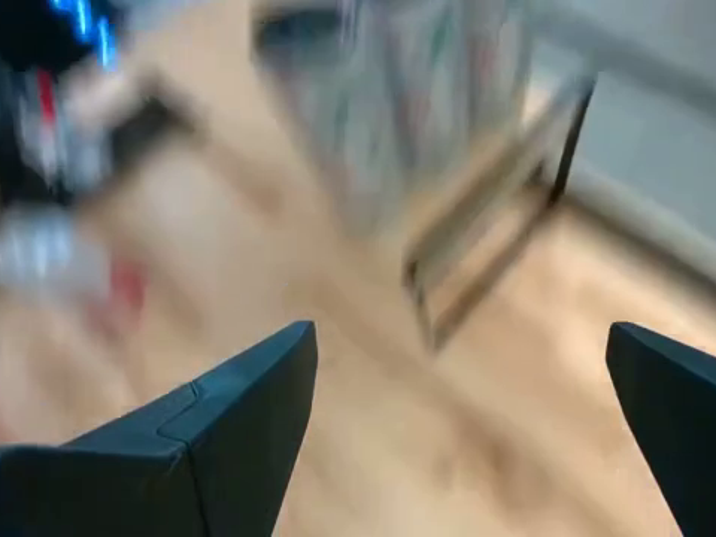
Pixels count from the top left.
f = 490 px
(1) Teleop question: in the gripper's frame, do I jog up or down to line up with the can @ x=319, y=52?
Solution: up
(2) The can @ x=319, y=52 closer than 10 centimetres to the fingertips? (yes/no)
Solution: no
